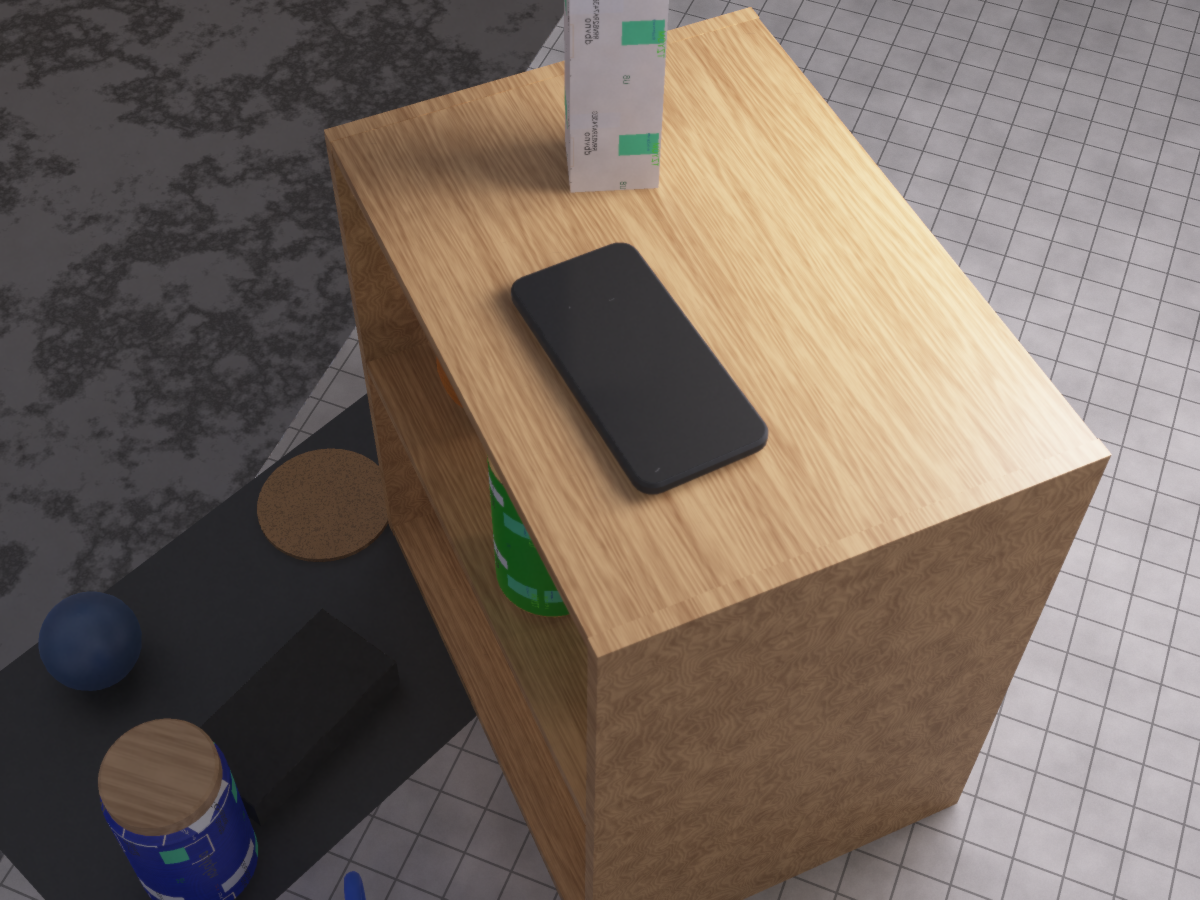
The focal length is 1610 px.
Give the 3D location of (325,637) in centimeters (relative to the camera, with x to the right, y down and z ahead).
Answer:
(-18.7, 12.8, 109.6)

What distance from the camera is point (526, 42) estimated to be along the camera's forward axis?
289.7 cm

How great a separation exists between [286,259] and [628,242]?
1.82 m

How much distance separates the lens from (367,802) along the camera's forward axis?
1.06 m

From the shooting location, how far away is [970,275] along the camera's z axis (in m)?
1.35

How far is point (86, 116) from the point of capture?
9.073 ft

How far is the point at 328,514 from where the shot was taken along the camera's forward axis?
1.19 meters

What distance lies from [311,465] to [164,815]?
36.5 centimetres

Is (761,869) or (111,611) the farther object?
(111,611)

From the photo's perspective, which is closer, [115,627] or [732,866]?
[732,866]

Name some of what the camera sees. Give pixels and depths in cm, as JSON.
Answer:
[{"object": "ball", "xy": [90, 641], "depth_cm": 105.6}, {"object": "jar", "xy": [177, 812], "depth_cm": 90.9}]

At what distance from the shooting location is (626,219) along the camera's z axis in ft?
2.77

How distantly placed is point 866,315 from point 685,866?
0.34 m

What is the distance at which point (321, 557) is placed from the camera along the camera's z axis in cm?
116.5

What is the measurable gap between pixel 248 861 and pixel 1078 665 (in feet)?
1.89

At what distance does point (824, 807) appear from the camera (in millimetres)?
954

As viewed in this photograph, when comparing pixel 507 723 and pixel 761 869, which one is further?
pixel 507 723

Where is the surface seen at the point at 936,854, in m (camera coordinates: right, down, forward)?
(0.217, 0.261, 1.039)
